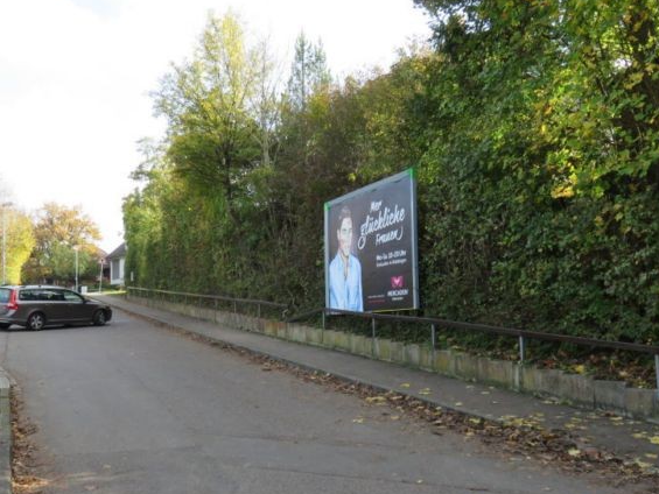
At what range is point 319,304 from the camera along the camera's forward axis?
14.9 metres

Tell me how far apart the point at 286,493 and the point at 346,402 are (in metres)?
3.78

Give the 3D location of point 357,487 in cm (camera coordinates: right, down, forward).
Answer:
(23, 200, 519)

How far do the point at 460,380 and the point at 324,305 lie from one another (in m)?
5.32

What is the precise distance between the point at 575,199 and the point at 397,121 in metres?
7.74

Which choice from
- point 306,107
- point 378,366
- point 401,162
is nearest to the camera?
point 378,366

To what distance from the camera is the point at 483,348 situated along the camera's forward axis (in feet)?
32.1

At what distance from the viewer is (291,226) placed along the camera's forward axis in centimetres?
1721

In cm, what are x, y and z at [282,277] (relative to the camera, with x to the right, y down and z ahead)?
(-123, 82, 1655)

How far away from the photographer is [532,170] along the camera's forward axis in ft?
28.7

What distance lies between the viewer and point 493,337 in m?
9.75

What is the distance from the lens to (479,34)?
12490 millimetres

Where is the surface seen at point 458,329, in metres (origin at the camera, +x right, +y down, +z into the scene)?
(2.10, 1.34, 10.39)

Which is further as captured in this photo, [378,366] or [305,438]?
[378,366]

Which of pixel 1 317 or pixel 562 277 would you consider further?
pixel 1 317

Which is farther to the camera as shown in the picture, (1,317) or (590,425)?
(1,317)

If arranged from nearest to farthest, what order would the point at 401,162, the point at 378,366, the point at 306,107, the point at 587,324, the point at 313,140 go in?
the point at 587,324 < the point at 378,366 < the point at 401,162 < the point at 313,140 < the point at 306,107

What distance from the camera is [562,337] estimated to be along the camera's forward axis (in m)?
7.84

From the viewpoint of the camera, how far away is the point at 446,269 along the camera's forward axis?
1073 cm

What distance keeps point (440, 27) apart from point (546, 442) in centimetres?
965

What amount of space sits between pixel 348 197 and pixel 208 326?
8544mm

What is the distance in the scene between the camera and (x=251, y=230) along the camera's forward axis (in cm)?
1933

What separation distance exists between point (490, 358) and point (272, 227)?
993cm
